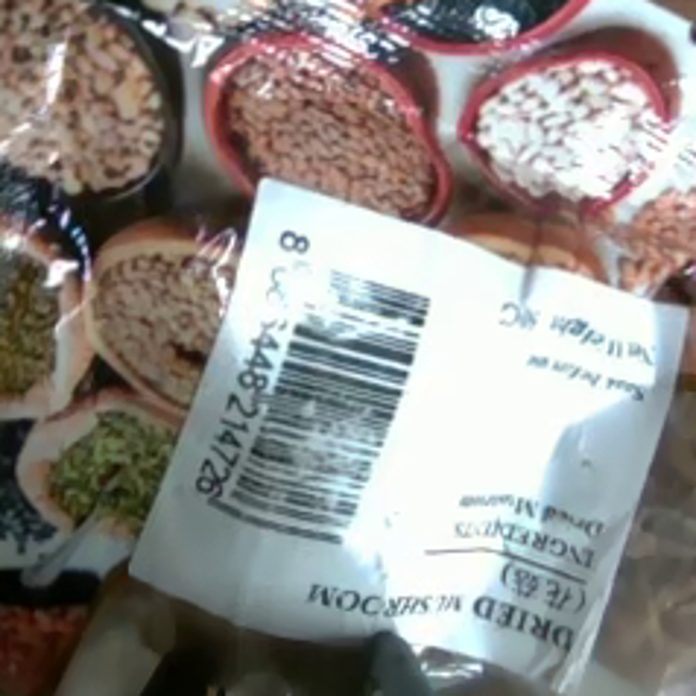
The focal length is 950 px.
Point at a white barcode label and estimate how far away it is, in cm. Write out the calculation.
Pixel: (428, 422)
Endpoints: (202, 383), (630, 522)
Apparent size = sqrt((630 - 202)^2 + (522 - 383)^2) = 450 px
Real size ≈ 4.5 cm
Depth = focal length * real size / apparent size = 950 * 4.5 / 450 = 9.5 cm
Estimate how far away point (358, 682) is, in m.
0.081
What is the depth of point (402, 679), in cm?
7.8
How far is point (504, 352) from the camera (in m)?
0.090
